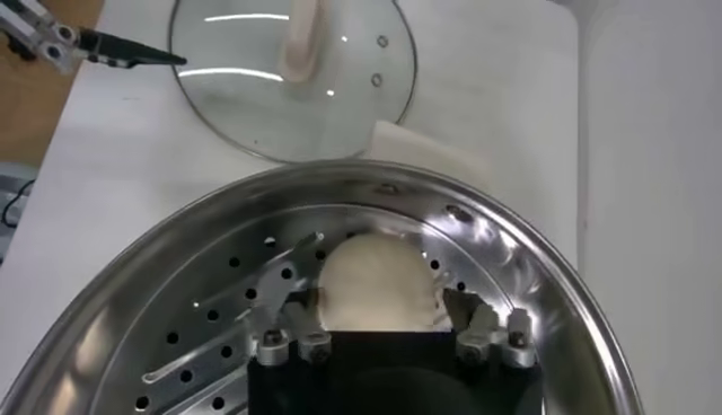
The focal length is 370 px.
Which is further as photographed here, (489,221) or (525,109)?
(525,109)

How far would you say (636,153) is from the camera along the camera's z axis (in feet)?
1.38

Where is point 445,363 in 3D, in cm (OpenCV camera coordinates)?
(3.1, 6.1, 14.5)

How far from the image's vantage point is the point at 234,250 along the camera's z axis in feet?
0.75

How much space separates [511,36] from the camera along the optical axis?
50.5cm

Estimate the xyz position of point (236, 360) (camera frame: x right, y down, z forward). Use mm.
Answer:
(-77, 91, 220)

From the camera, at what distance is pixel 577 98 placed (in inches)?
20.13

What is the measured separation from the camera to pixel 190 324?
218 mm

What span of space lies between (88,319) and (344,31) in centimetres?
39.7

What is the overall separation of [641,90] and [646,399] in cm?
33.7

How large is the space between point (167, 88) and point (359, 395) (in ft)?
1.29

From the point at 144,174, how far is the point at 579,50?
1.936 ft

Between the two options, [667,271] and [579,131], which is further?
[579,131]

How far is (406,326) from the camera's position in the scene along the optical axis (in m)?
0.22

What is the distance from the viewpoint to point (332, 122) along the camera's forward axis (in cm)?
41.5

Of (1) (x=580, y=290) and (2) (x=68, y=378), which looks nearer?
(2) (x=68, y=378)

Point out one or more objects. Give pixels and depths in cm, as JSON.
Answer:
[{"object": "bun", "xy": [376, 282], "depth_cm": 22.6}]

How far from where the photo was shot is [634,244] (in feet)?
1.31
